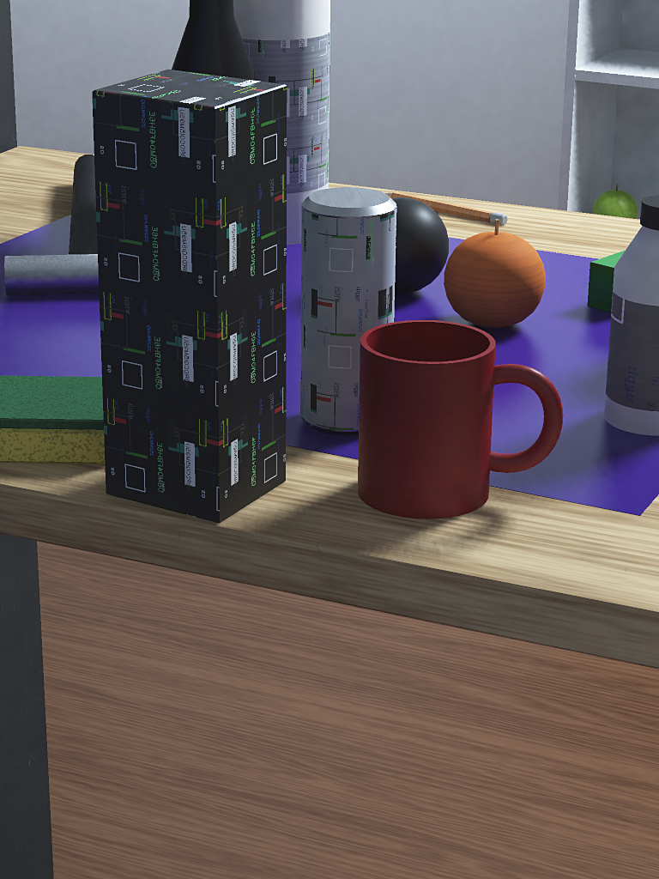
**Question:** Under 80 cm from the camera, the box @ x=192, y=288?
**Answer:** Nope

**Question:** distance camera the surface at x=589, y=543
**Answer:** 97.2 cm

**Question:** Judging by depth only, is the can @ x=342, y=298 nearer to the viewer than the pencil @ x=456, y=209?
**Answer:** Yep

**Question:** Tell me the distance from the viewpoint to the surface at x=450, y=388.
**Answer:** 97.2 cm

